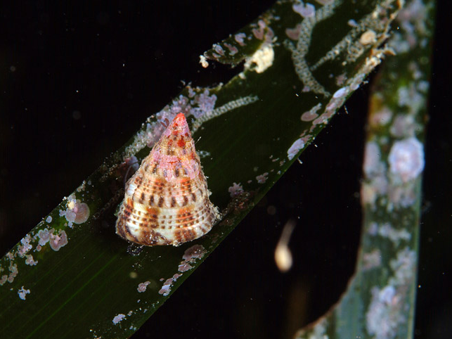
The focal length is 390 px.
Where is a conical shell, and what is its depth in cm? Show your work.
Location: (168, 193)
Endpoints: (154, 244), (183, 114)
Apparent size = √((183 − 154)² + (244 − 114)²) = 133 px
Physical size ≈ 1.1 cm
Depth = focal length × physical size ÷ apparent size = 390 × 1.1 ÷ 133 = 3.2 cm
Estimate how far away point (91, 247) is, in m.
0.033
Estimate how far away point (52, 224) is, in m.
0.033
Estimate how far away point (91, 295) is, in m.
0.034
